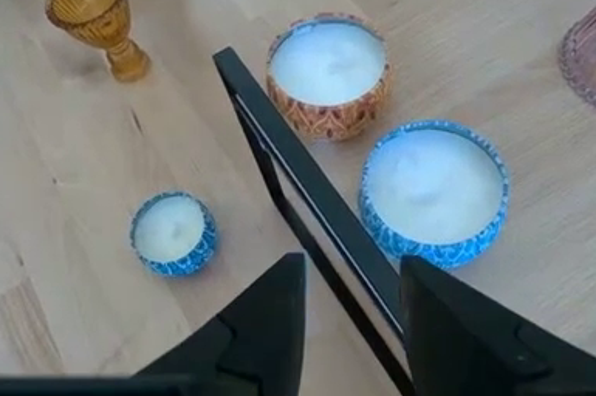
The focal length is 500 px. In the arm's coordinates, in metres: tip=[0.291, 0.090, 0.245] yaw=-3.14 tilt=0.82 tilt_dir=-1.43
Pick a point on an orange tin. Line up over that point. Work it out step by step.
Orange tin: at (325, 73)
Going straight down, the gripper lands at: (379, 383)
Offset right in the picture ≈ -0.017 m
Offset up in the picture ≈ 0.127 m
Picture right, in the arm's axes = (cos(yaw), sin(yaw)) = (cos(-3.14), sin(-3.14)) = (-1.000, -0.002)
Picture up, in the arm's axes = (-sin(yaw), cos(yaw)) = (0.002, -1.000)
Move = offset right · picture right + offset up · picture up = -0.017 · (-1.000, -0.002) + 0.127 · (0.002, -1.000) = (0.017, -0.127) m
Target = tip + move = (0.291, 0.090) + (0.017, -0.127) = (0.308, -0.037) m
Length of the move = √(0.017² + (-0.127)²) = 0.128 m
Lined up to begin with (within 0.02 m)? 0.128 ≥ 0.02, so no
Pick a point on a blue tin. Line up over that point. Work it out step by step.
Blue tin: at (434, 186)
Going straight down, the gripper lands at: (379, 383)
Offset right in the picture ≈ 0.029 m
Offset up in the picture ≈ 0.064 m
Picture right, in the arm's axes = (cos(yaw), sin(yaw)) = (cos(-3.14), sin(-3.14)) = (-1.000, -0.002)
Picture up, in the arm's axes = (-sin(yaw), cos(yaw)) = (0.002, -1.000)
Move = offset right · picture right + offset up · picture up = 0.029 · (-1.000, -0.002) + 0.064 · (0.002, -1.000) = (-0.029, -0.064) m
Target = tip + move = (0.291, 0.090) + (-0.029, -0.064) = (0.262, 0.026) m
Length of the move = √((-0.029)² + (-0.064)²) = 0.070 m
Lined up to begin with (within 0.02 m)? 0.070 ≥ 0.02, so no
